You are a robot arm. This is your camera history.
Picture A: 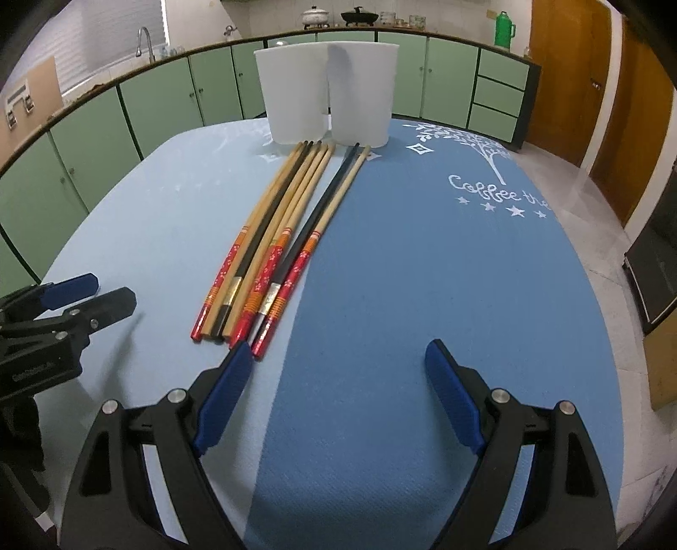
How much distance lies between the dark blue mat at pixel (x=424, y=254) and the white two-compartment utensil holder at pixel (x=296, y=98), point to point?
around 212 mm
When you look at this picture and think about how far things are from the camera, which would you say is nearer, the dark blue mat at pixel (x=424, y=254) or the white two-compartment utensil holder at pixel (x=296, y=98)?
the dark blue mat
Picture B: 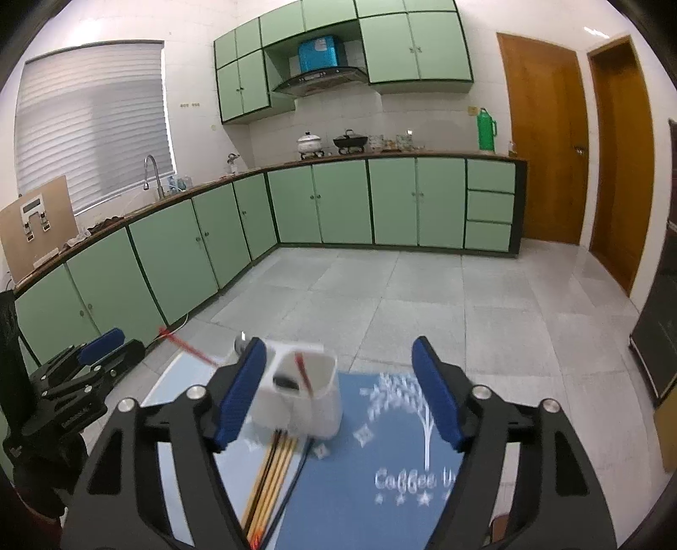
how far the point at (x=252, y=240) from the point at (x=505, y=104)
around 2547 mm
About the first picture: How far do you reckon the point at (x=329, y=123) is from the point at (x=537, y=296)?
around 287 mm
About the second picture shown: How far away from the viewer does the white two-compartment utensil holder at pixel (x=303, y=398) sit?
around 258 mm
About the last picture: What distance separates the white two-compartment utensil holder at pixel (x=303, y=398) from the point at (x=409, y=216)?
around 1837 mm
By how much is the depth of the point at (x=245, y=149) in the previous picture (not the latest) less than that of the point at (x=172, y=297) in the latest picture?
1117 mm
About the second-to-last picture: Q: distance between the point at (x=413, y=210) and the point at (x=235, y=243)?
around 134 mm
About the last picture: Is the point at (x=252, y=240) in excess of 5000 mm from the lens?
no
